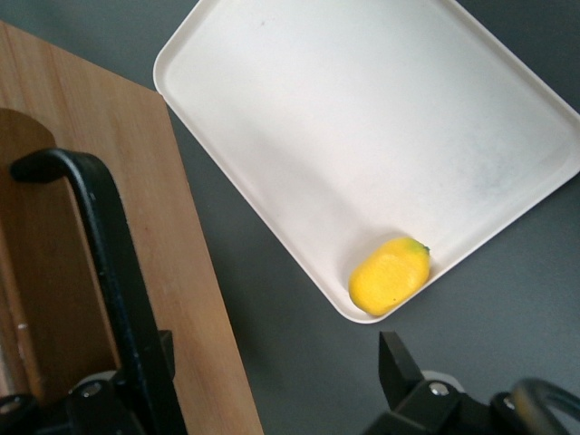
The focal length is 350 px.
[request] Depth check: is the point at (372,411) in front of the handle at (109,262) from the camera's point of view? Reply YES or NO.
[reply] NO
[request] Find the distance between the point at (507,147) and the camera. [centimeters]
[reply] The point at (507,147) sits about 30.6 cm away.
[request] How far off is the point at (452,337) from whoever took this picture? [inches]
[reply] I'd say 13.2 in.
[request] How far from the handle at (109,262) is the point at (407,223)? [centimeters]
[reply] I'd say 28.6 cm.
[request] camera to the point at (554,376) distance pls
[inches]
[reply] Depth: 12.2 in.
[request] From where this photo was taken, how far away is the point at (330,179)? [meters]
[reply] The depth is 0.359 m.
